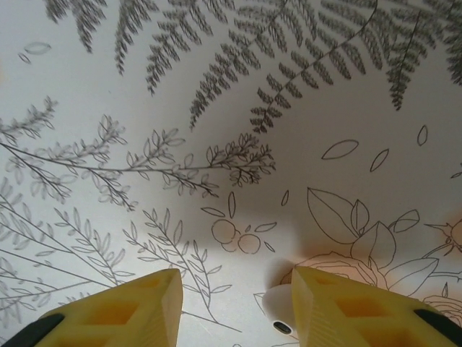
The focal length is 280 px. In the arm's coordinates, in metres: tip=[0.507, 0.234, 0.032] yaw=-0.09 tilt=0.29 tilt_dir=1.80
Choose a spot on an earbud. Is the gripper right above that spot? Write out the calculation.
Earbud: at (276, 301)
Going straight down, the gripper lands at: (239, 261)
Offset right in the image ~ 0.014 m
Offset up in the image ~ -0.017 m
Image right, in the arm's axes = (cos(yaw), sin(yaw)) = (cos(-0.09), sin(-0.09)) = (0.996, -0.090)
Image up, in the arm's axes = (-sin(yaw), cos(yaw)) = (0.090, 0.996)
Move = offset right * image right + offset up * image up = 0.014 * (0.996, -0.090) + (-0.017) * (0.090, 0.996) = (0.012, -0.018) m
Goal = tip + move = (0.507, 0.234) + (0.012, -0.018) = (0.519, 0.216) m
Distance to move = sqrt(0.012**2 + (-0.018)**2) = 0.022 m
Lined up (within 0.02 m)? 0.022 >= 0.02, so no
